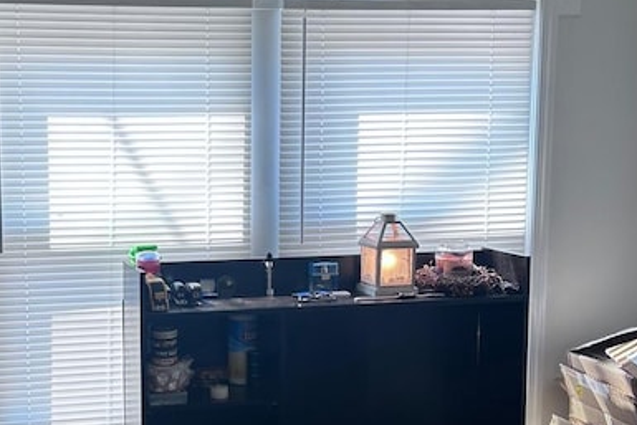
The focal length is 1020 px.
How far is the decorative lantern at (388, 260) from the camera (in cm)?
286.5
